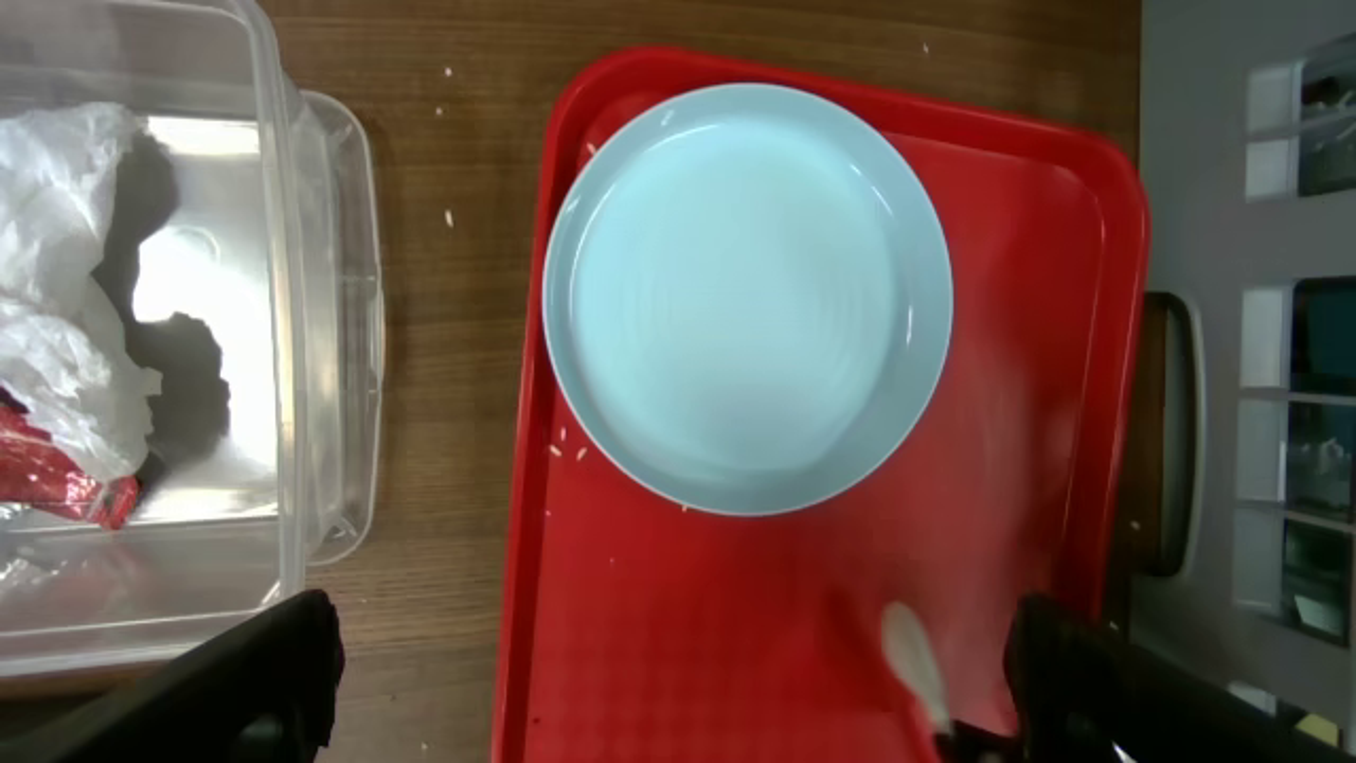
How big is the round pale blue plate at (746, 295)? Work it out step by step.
Real size: about 19.1 cm
Opposite edges: (747, 85), (747, 513)
Apparent size = 513 - 85 = 428 px
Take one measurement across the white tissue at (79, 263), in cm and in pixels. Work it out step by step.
Real size: about 12.6 cm
Opposite edges: (79, 107), (79, 465)
Apparent size = 465 - 107 = 358 px
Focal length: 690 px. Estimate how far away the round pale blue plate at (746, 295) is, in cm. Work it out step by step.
Distance from the camera = focal length * real size / apparent size = 690 * 19.1 / 428 = 30.8 cm
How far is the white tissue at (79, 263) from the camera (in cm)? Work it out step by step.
Distance from the camera = focal length * real size / apparent size = 690 * 12.6 / 358 = 24.3 cm
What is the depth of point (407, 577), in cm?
29.9
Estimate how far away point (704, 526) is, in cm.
32.3
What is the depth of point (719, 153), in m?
0.308
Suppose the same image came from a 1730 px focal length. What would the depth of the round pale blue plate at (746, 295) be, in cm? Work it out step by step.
Distance from the camera = focal length * real size / apparent size = 1730 * 19.1 / 428 = 77.2 cm
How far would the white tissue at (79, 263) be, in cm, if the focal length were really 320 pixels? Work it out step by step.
Distance from the camera = focal length * real size / apparent size = 320 * 12.6 / 358 = 11.3 cm
